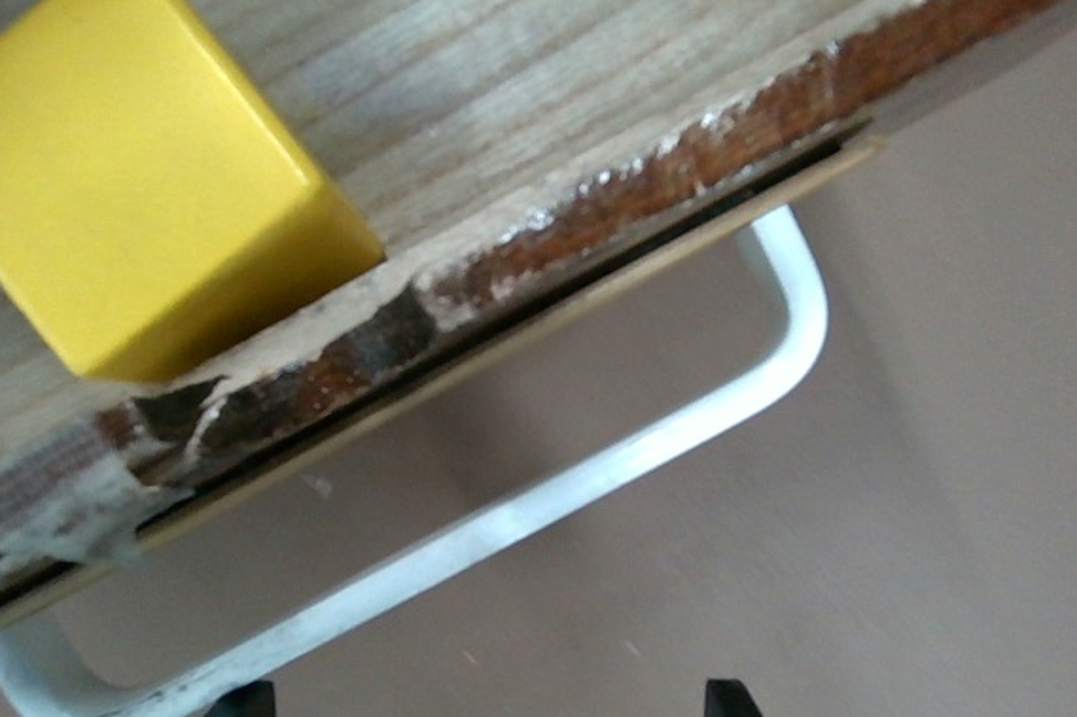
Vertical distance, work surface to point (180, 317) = 53mm
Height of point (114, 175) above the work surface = 57mm
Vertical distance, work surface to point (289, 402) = 59mm
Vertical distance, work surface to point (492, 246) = 63mm
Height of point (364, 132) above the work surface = 0mm
